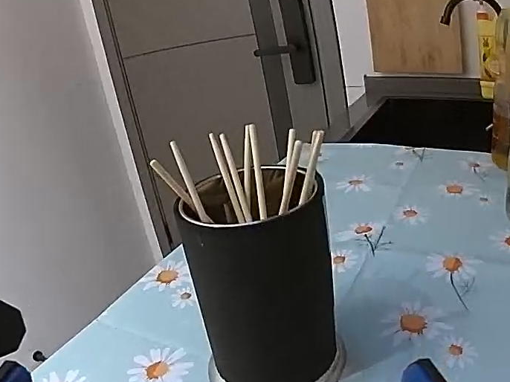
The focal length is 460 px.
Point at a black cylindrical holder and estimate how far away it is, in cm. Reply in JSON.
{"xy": [262, 279], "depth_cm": 29.5}
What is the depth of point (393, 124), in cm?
111.3
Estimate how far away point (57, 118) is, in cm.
162.5
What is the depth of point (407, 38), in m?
1.07
